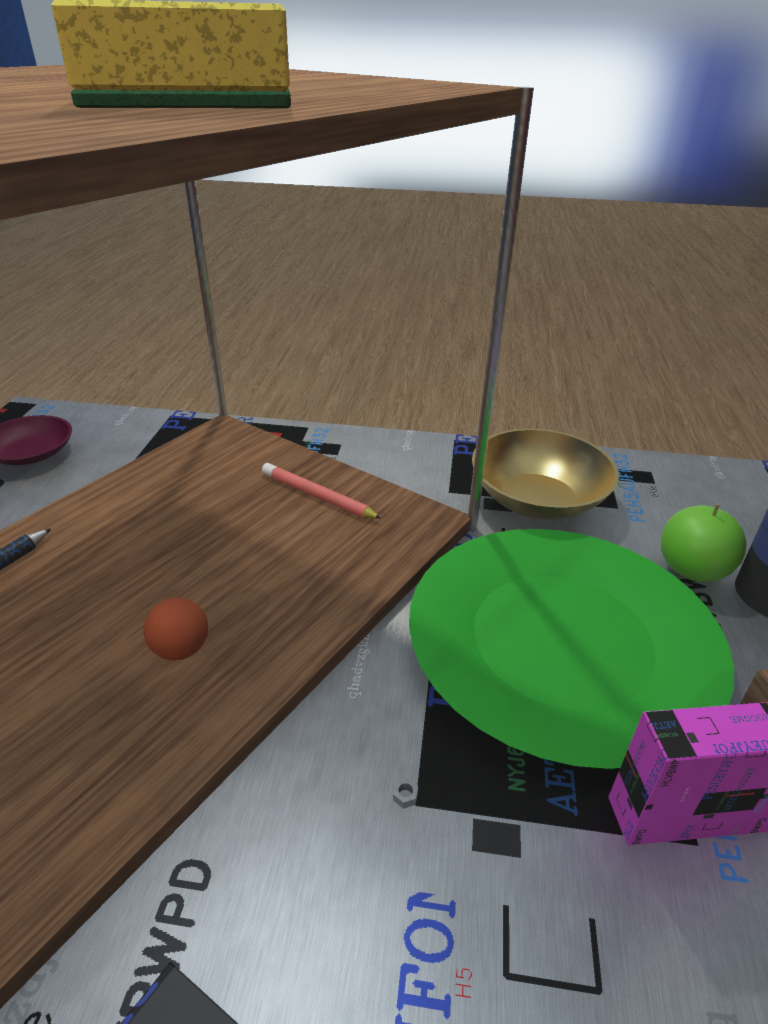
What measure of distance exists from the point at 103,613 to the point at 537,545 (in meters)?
0.330

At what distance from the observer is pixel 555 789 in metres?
0.381

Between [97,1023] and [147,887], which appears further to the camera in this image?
[147,887]

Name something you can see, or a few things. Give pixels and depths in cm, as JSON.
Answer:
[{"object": "plate", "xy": [564, 642], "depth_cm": 46.5}, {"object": "bowl", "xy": [547, 473], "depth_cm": 63.2}]

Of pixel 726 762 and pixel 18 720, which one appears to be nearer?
pixel 726 762

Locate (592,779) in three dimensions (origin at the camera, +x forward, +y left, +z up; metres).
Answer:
(0.387, -0.121, -0.155)

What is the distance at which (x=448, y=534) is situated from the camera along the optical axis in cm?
54.4

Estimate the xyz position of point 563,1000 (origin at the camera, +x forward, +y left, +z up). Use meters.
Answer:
(0.300, -0.081, -0.219)

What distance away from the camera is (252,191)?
4343mm

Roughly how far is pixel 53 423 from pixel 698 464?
2.120 feet

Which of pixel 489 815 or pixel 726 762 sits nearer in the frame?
pixel 726 762

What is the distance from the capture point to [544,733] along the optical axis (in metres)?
0.397

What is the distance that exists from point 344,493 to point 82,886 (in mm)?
348

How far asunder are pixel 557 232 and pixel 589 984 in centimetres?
388.8

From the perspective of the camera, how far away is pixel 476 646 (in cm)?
46.0

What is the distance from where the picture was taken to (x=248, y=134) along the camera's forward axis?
23.4 centimetres

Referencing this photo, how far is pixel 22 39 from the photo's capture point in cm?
425.1

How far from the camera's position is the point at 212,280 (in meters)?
2.924
